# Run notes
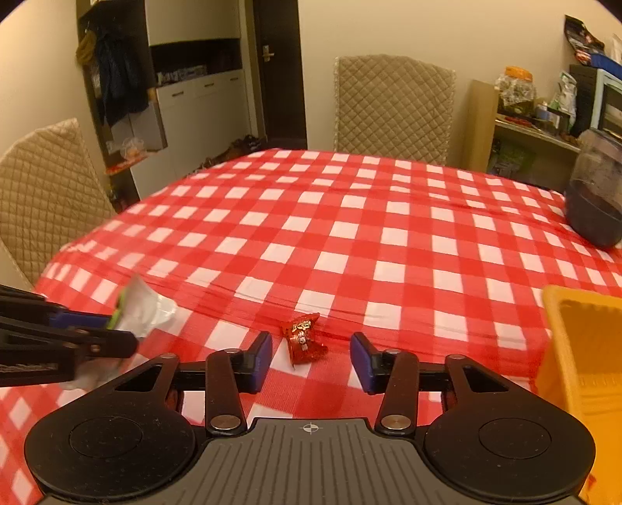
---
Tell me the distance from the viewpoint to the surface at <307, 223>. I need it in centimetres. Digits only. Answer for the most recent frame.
31.7

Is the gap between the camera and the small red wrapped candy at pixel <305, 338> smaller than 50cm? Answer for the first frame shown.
Yep

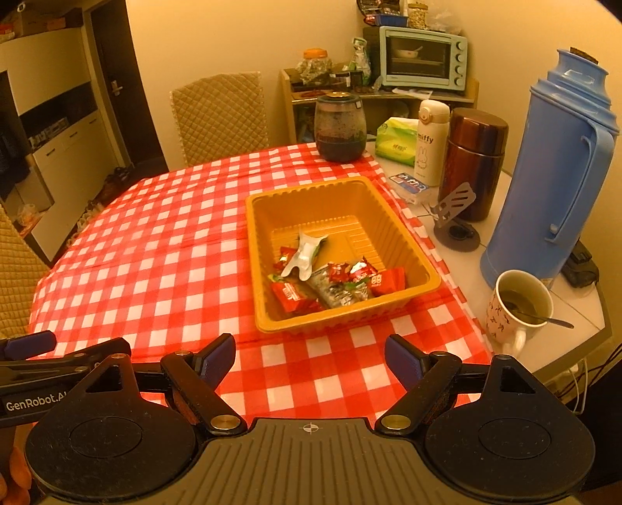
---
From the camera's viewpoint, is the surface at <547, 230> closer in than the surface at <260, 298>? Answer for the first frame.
Nope

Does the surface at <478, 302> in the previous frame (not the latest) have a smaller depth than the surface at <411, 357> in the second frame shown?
Nope

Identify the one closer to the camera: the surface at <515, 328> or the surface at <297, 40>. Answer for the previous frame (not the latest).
surface at <515, 328>

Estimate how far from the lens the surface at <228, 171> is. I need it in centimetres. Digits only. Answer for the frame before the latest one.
46.3

